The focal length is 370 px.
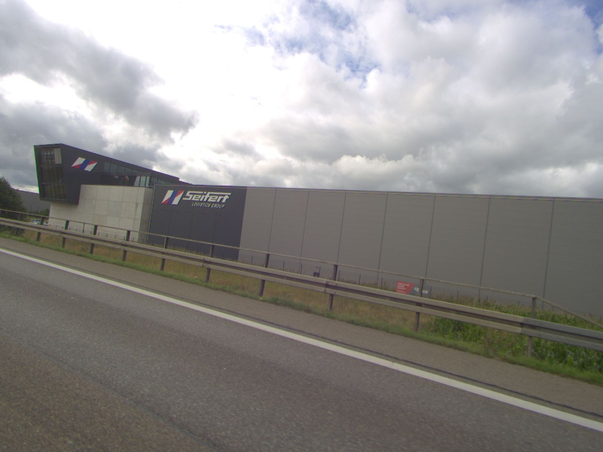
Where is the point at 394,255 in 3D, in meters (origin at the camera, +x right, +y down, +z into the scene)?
(14.74, 4.60, 59.48)

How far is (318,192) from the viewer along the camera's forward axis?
67.7 metres

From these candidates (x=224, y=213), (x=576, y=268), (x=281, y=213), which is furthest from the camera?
(x=224, y=213)

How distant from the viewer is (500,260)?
52014 mm

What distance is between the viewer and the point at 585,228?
4785 centimetres

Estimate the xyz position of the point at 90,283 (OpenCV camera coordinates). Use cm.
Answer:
(-446, 117, 767)

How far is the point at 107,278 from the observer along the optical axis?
28.1 feet

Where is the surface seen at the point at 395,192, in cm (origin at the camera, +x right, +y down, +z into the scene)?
(1502, -513, 6062)

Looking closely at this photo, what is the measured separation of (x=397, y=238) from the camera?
59.5m

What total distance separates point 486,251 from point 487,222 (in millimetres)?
3994

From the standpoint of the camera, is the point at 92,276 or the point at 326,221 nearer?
the point at 92,276

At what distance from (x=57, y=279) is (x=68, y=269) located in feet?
5.08

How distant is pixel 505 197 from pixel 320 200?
94.5 feet

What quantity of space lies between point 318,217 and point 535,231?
32.7 m

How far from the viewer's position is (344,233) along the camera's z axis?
64.2 metres

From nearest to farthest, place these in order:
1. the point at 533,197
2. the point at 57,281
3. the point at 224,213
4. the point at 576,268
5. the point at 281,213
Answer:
the point at 57,281 < the point at 576,268 < the point at 533,197 < the point at 281,213 < the point at 224,213

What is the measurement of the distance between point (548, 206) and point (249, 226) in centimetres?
4954

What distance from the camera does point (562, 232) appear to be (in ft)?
160

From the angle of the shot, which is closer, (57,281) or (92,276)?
(57,281)

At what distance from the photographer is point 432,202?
57565mm

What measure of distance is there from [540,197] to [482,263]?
1088 centimetres

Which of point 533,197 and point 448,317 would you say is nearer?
point 448,317

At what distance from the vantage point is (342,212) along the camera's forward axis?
64.9 metres
